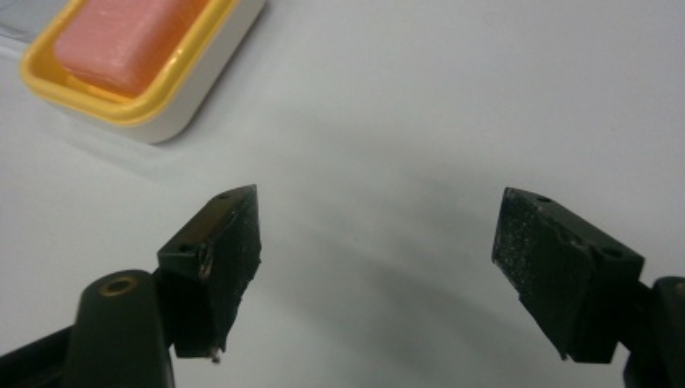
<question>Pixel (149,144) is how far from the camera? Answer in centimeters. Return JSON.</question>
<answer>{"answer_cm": 20.2}</answer>
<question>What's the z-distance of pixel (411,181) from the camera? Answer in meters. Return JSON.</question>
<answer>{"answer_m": 0.175}</answer>
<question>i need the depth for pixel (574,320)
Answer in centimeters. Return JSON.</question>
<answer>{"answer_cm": 7.0}</answer>
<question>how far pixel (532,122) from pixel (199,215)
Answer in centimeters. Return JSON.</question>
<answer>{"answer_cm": 16.8}</answer>
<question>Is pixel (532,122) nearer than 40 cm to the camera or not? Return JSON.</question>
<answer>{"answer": true}</answer>
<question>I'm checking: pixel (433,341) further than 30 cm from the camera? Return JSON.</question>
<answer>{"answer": false}</answer>
